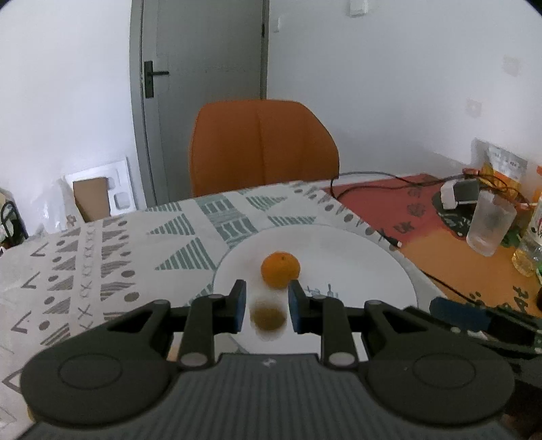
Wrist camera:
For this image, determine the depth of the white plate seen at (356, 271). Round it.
29 cm.

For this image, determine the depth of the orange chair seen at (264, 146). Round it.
76 cm.

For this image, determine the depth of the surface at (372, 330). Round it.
8 cm.

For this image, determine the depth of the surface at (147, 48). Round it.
109 cm.

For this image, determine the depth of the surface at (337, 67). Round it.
97 cm.

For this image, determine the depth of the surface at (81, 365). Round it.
5 cm.

